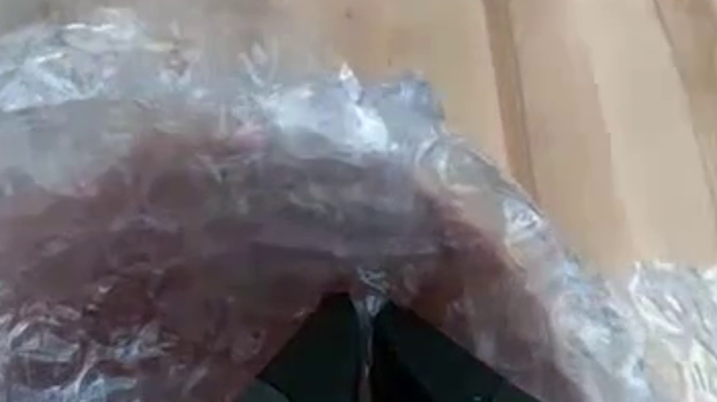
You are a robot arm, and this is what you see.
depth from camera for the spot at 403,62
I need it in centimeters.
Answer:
23.8 centimeters
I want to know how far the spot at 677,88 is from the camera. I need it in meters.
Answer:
0.272 meters
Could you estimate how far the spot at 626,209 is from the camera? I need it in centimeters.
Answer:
23.4 centimeters
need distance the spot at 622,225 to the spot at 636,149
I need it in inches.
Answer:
1.4 inches
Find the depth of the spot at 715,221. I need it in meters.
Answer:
0.242 meters
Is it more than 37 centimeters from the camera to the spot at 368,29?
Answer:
no
